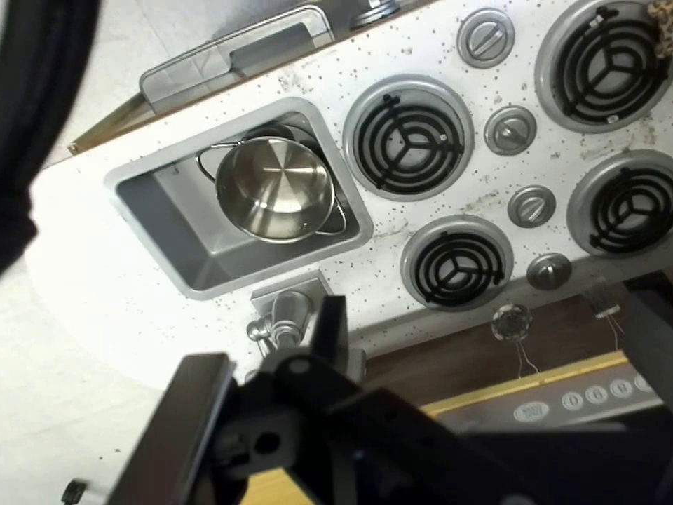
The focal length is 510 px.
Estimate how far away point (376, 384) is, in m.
0.643
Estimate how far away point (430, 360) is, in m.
0.638
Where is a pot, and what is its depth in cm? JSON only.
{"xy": [275, 189], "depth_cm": 57.2}
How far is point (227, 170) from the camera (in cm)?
55.5
